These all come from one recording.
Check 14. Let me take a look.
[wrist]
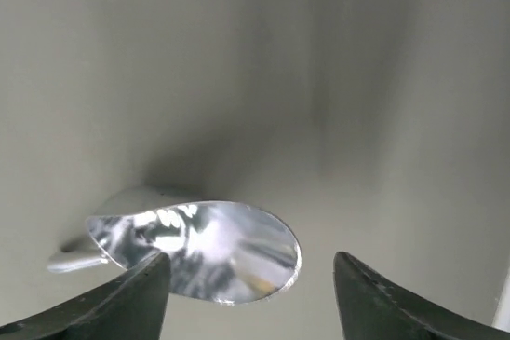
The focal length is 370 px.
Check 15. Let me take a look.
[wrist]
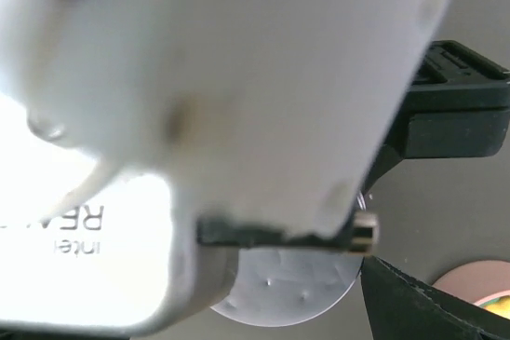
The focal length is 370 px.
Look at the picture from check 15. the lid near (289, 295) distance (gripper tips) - 0.9 in.
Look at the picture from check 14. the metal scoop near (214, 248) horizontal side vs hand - Left.
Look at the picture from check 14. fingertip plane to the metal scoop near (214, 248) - 0.9 in.
